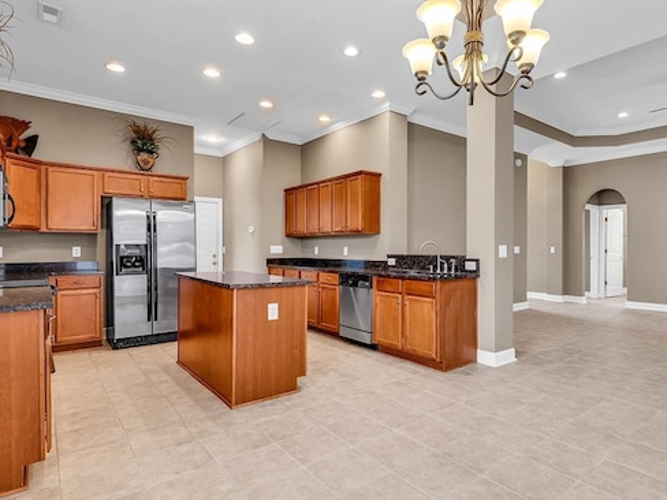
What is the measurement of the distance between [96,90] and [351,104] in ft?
10.3

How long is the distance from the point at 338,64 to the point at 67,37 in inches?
98.7

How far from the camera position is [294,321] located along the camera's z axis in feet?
10.9

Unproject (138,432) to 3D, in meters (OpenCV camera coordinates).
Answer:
(-1.24, 1.18, 2.70)

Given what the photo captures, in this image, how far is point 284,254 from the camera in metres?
6.95

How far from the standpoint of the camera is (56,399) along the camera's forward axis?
3.33 m

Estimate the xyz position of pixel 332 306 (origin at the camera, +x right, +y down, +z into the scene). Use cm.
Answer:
(1, 74, 523)

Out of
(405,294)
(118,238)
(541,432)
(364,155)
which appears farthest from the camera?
(364,155)

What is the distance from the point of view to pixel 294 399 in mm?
3176

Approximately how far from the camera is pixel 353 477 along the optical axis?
2054mm

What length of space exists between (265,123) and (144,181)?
6.48 feet

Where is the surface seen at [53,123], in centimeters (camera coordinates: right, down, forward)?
(-339, -154, 528)

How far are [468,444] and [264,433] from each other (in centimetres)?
127

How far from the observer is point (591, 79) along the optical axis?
15.9 feet

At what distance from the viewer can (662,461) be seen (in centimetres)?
206

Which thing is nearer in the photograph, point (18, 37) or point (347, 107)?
point (18, 37)

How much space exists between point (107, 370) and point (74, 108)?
3416 mm

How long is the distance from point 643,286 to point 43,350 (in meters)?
8.89

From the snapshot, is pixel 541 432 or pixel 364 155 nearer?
pixel 541 432

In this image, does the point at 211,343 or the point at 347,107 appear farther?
the point at 347,107

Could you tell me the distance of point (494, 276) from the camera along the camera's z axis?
387 centimetres

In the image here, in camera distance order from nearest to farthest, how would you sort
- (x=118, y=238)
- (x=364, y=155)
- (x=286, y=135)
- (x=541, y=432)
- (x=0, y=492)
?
1. (x=0, y=492)
2. (x=541, y=432)
3. (x=118, y=238)
4. (x=364, y=155)
5. (x=286, y=135)

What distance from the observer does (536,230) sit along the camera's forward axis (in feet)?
28.8
